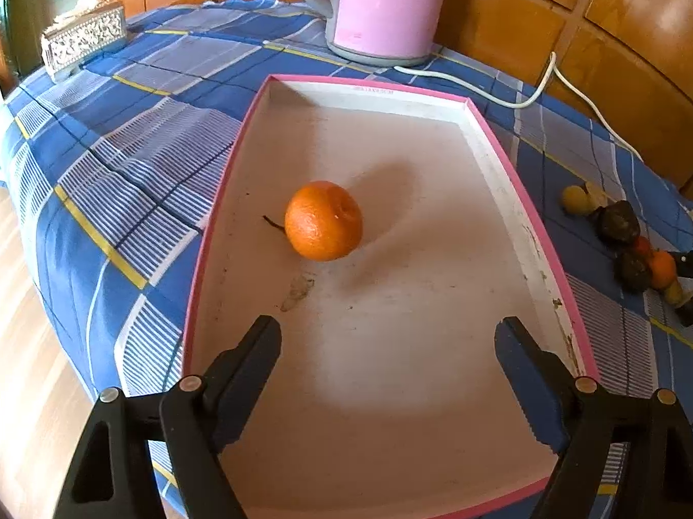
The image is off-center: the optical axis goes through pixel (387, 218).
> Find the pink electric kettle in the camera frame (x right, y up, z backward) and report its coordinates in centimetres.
(-0.5, 25.5, -29.3)
